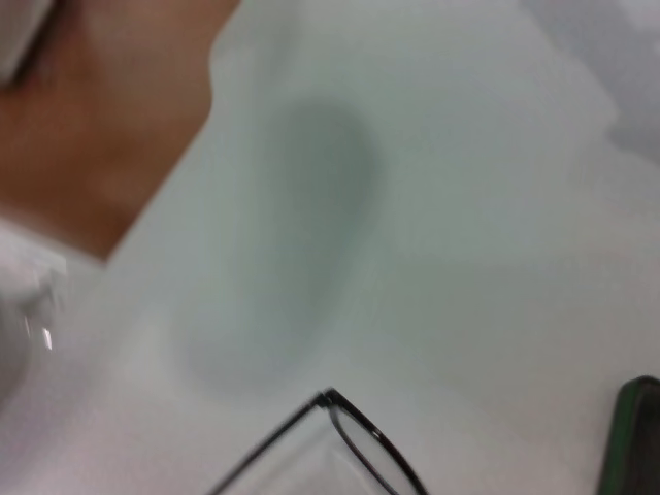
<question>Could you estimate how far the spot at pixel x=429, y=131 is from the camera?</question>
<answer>Approximately 13.0 inches.</answer>
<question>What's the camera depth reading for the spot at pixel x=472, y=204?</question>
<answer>12.5 inches from the camera.</answer>
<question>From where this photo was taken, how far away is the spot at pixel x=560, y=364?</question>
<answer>Depth: 11.6 inches.</answer>
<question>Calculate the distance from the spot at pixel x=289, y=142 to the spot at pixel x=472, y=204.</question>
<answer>3.9 inches</answer>
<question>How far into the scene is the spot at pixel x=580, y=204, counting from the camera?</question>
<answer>Close to 12.9 inches.</answer>
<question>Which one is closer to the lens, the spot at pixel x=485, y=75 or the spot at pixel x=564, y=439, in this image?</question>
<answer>The spot at pixel x=564, y=439 is nearer the lens.</answer>
